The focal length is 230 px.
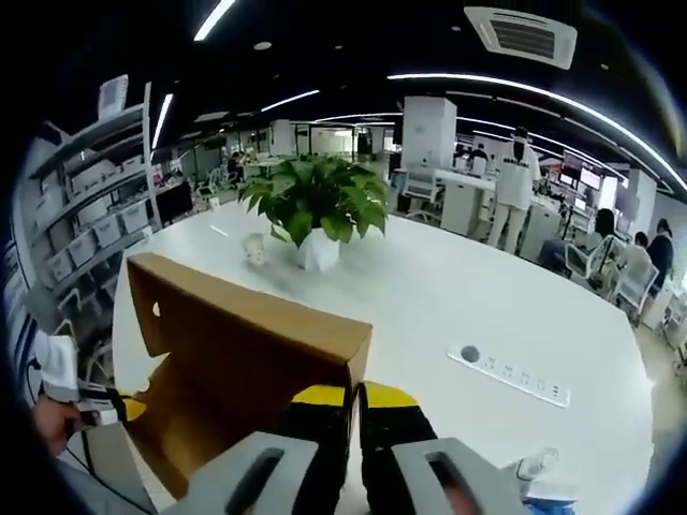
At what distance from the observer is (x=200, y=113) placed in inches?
125.09

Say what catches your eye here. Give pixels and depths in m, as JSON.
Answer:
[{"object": "small white cup", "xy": [256, 250], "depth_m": 0.621}, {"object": "potted green plant", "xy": [318, 209], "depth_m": 0.497}, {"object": "white power strip", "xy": [511, 373], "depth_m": 0.326}]

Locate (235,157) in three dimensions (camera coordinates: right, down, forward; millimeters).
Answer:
(-3240, -3244, 4862)

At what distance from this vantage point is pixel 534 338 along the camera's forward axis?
0.390 m

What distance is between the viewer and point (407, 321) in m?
0.458

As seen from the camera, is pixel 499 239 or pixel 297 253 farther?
pixel 499 239

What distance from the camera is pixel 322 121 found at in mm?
5073

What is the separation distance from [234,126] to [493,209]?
20.968ft

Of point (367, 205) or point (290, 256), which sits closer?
point (367, 205)

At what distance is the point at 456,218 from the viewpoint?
9.070ft

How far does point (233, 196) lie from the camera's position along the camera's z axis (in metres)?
4.052

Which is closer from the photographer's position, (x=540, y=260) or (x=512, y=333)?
(x=512, y=333)

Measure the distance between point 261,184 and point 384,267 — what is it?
0.405m

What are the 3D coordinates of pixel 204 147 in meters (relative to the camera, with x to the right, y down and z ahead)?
(-3.996, -3.435, 4.261)

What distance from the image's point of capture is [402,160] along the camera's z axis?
4.792 m

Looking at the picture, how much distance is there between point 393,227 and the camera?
0.913 meters

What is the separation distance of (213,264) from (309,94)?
5.220 meters

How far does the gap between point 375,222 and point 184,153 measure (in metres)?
6.415
